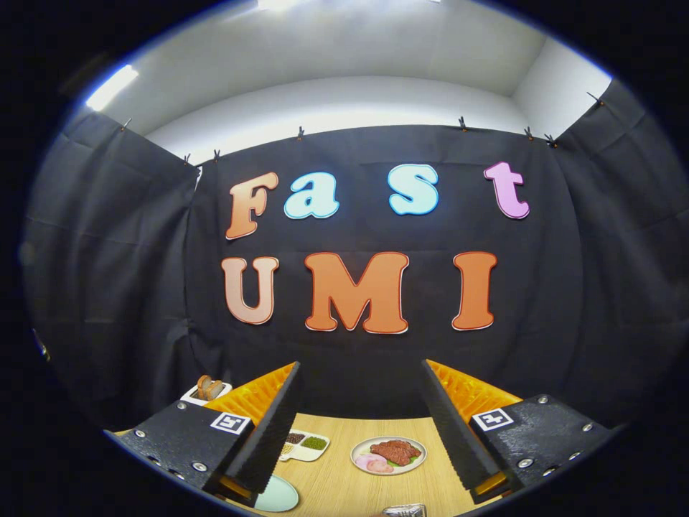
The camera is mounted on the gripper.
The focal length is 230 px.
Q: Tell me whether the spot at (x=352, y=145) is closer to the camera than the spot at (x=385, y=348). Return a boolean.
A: false
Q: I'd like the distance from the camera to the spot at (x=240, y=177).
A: about 40.3 inches
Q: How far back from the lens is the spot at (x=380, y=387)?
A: about 28.3 inches
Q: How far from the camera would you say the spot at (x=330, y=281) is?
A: about 32.1 inches
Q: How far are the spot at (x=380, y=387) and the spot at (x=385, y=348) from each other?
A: about 7.1 inches
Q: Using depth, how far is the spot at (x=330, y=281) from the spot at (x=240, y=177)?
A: about 29.7 inches
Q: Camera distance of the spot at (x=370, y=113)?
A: about 37.5 inches
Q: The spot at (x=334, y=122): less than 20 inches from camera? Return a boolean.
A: false
